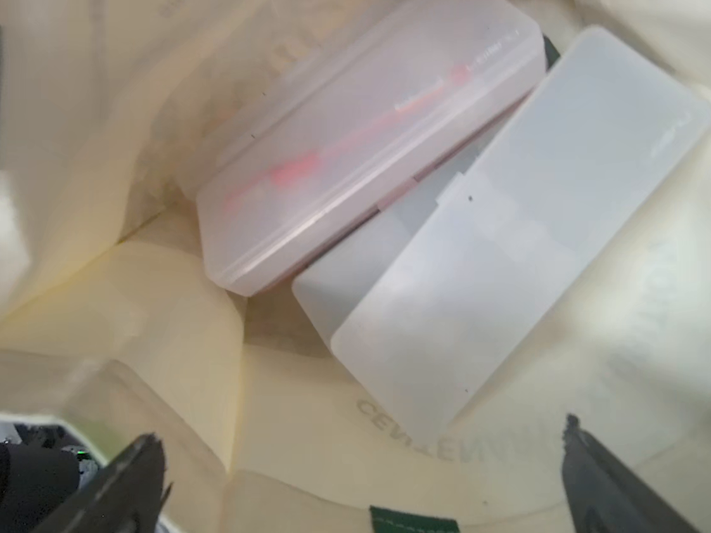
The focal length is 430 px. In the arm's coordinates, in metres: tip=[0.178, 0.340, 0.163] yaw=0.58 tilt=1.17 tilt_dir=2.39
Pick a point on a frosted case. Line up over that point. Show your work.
Frosted case: pixel (509, 230)
Going straight down, the gripper lands at: (509, 506)
Error right in the image ≈ 0.031 m
Error up in the image ≈ 0.100 m
Image right, in the arm's axes = (cos(yaw), sin(yaw)) = (cos(0.58), sin(0.58)) = (0.836, 0.548)
Image up, in the arm's axes = (-sin(yaw), cos(yaw)) = (-0.548, 0.836)
Move = error right × image right + error up × image up = 0.031 × (0.836, 0.548) + 0.100 × (-0.548, 0.836) = (-0.029, 0.101) m
New position = tip + move = (0.178, 0.340) + (-0.029, 0.101) = (0.149, 0.441) m
Length of the move = √((-0.029)² + 0.101²) = 0.105 m
Lined up to begin with (within 0.02 m)? 0.105 ≥ 0.02, so no
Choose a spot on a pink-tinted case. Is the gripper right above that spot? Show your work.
Pink-tinted case: pixel (371, 125)
Going straight down, the gripper lands at: (509, 506)
Error right in the image ≈ -0.020 m
Error up in the image ≈ 0.147 m
Image right, in the arm's axes = (cos(yaw), sin(yaw)) = (cos(0.58), sin(0.58)) = (0.836, 0.548)
Image up, in the arm's axes = (-sin(yaw), cos(yaw)) = (-0.548, 0.836)
Move = error right × image right + error up × image up = -0.020 × (0.836, 0.548) + 0.147 × (-0.548, 0.836) = (-0.097, 0.112) m
New position = tip + move = (0.178, 0.340) + (-0.097, 0.112) = (0.081, 0.452) m
Length of the move = √((-0.097)² + 0.112²) = 0.148 m
Lined up (within 0.02 m)? 0.148 ≥ 0.02, so no
